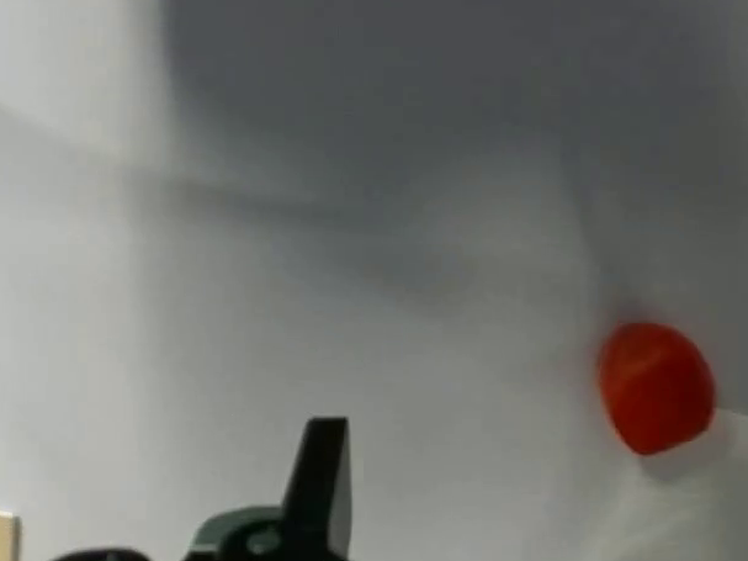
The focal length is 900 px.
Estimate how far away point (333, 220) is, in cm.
42.0
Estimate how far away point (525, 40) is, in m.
0.39
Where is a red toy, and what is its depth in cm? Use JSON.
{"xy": [656, 389], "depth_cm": 39.8}
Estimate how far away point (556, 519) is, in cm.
46.0
